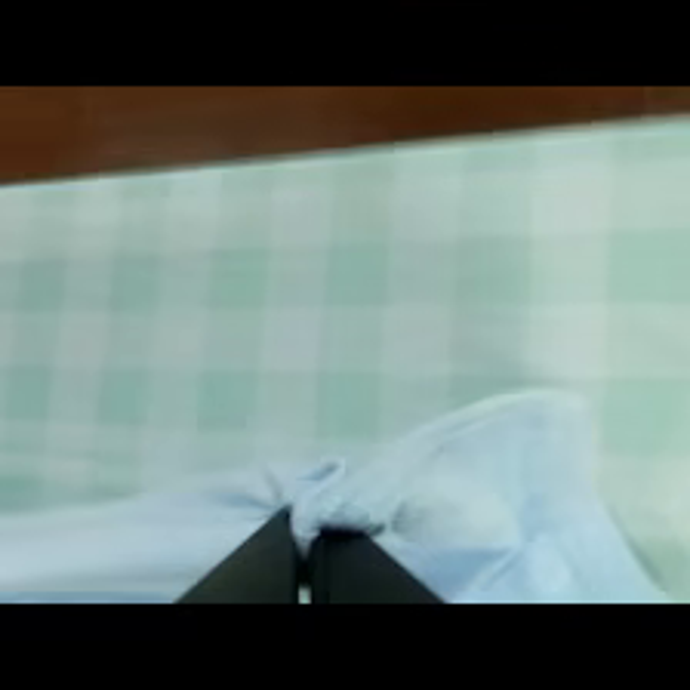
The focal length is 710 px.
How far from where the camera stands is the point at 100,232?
0.49 meters

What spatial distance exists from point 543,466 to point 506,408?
0.117ft

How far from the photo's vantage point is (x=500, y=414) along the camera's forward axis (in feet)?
1.22

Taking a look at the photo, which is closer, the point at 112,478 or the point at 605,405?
the point at 605,405

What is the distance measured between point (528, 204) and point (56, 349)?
324 mm

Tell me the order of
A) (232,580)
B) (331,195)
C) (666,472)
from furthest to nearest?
(331,195) → (666,472) → (232,580)

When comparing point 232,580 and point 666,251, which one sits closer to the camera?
point 232,580

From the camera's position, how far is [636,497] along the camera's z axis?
35.0 cm

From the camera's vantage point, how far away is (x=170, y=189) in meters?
0.47

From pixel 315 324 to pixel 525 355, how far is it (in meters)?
0.12

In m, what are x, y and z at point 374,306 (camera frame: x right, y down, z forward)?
(0.044, -0.045, 0.412)

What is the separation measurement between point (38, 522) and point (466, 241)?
0.34 metres

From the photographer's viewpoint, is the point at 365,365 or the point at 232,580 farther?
the point at 365,365

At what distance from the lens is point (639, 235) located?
364 millimetres

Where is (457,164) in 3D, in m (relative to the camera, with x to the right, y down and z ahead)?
(0.091, -0.126, 0.405)

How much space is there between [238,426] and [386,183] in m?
0.17

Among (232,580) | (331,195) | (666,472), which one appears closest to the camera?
(232,580)

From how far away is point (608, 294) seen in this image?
365mm

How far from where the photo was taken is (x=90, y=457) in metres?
0.46

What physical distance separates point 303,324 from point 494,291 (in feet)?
0.37

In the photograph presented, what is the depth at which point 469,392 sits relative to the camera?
38.3cm

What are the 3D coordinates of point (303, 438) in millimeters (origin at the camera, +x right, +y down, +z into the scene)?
(2, 32, 412)

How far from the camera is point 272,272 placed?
44.1 cm
